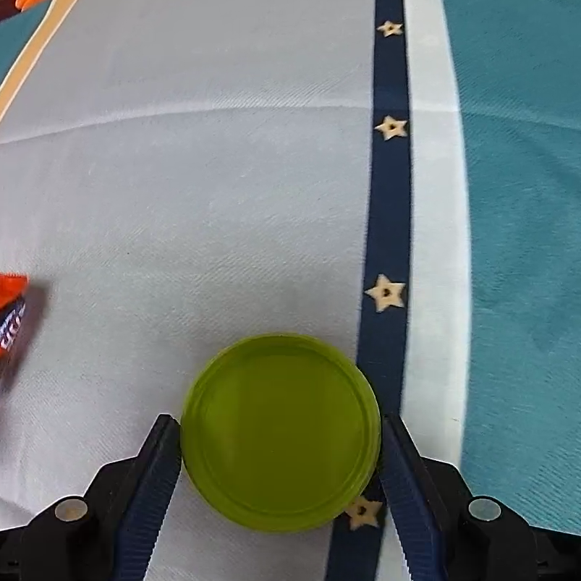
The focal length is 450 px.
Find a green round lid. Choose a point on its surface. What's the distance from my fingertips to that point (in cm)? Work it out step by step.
Where the fingertips would meet: pixel (282, 439), depth ≈ 12.9 cm
Green round lid: pixel (279, 421), depth ≈ 11.9 cm
Ahead = object depth − fingertip depth = 11.9 − 12.9 = -1.0 cm
Right of the fingertips ≈ -0.1 cm
Down from the fingertips ≈ -0.8 cm
Total distance = √(ahead² + right² + down²) = √((-1.0)² + (-0.1)² + (-0.8)²) = 1.3 cm
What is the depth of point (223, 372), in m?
0.12
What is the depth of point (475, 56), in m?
0.21
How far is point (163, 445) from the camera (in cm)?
10.2
